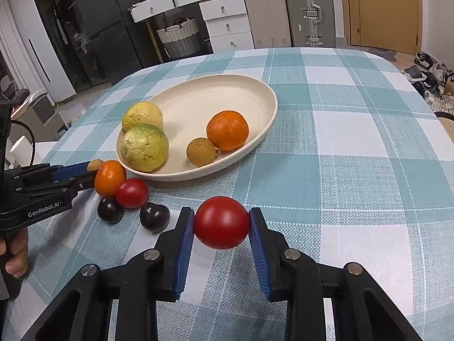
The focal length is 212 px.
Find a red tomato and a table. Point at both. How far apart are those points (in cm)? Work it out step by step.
Red tomato: pixel (221, 222), depth ≈ 10.8 cm
Table: pixel (366, 138), depth ≈ 20.3 cm
Difference across the image ≈ 17.9 cm
Depth difference = 20.3 − 10.8 = 9.5 cm
Distance = √(difference across the image² + depth difference²) = √(17.9² + 9.5²) = 20.3 cm
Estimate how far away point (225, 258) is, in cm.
15.6
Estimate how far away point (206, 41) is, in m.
1.850
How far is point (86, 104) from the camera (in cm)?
226.9
